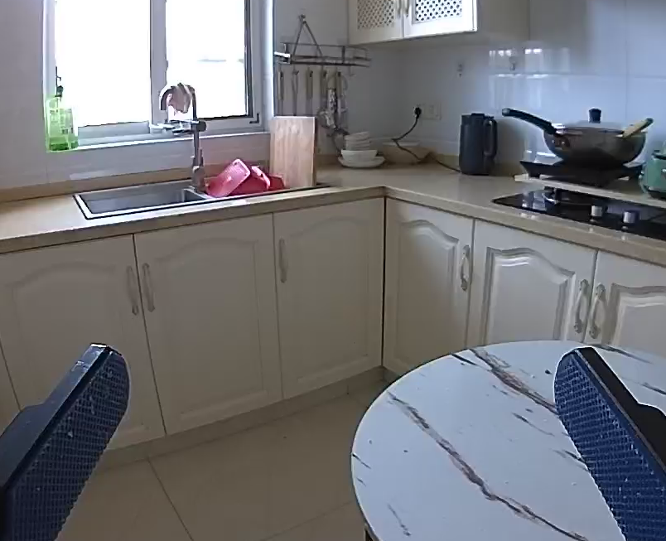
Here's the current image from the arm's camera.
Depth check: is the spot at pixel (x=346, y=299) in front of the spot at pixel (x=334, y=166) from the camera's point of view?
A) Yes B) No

A)

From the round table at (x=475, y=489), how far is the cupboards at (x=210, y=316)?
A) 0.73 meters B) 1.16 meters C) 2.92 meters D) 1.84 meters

B)

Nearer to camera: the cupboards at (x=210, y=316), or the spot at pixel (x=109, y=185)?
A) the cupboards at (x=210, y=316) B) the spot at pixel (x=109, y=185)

A)

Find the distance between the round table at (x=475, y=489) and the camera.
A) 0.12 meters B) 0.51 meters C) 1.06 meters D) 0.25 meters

B)

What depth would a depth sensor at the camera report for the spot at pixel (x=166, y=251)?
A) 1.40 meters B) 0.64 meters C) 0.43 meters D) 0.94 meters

A)

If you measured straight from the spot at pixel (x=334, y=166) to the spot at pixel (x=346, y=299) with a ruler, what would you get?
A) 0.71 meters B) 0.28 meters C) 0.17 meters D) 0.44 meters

A)

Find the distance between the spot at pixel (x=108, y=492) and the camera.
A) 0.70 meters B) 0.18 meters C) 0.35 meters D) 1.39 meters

D)

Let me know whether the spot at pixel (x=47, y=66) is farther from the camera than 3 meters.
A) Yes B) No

B)

